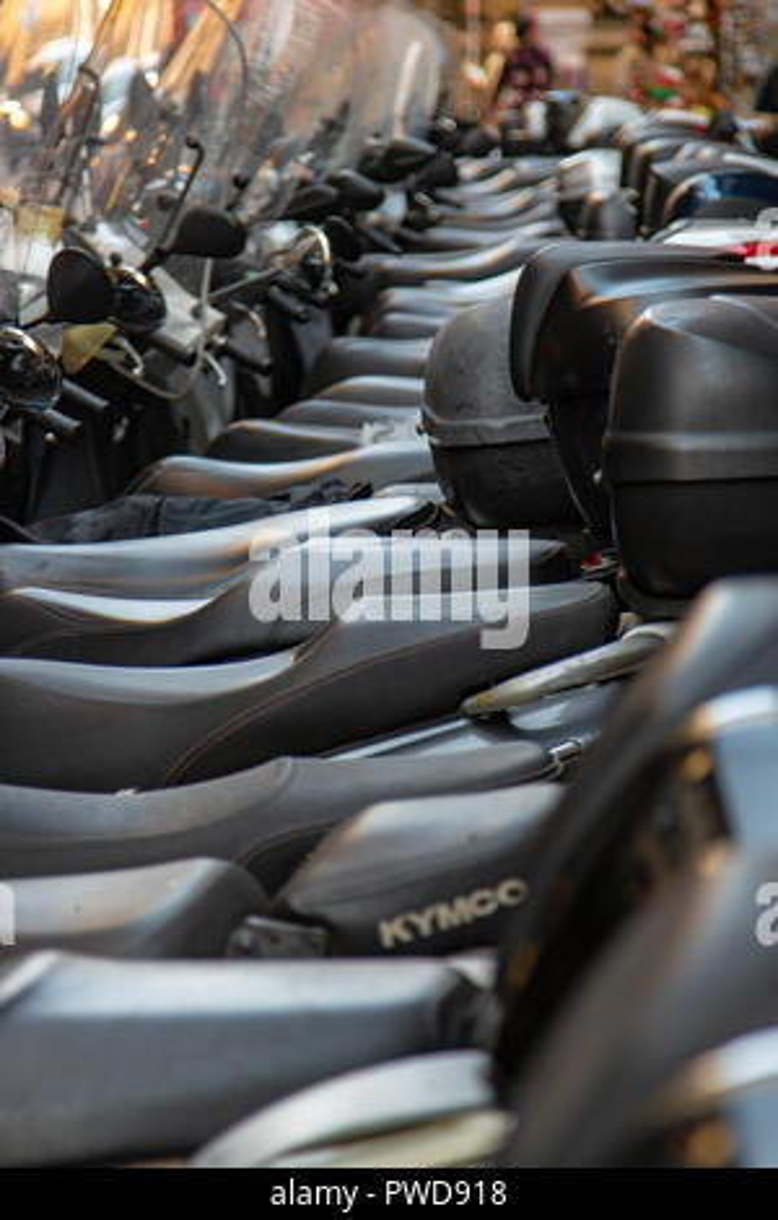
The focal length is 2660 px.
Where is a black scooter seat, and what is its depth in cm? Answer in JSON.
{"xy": [289, 473], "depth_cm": 464.8}
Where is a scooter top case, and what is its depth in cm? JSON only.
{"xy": [491, 429], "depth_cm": 372.8}
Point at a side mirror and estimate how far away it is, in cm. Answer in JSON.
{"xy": [208, 234], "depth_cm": 476.1}
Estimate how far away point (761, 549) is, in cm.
305.2
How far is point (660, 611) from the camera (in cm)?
312.2
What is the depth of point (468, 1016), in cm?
254.4
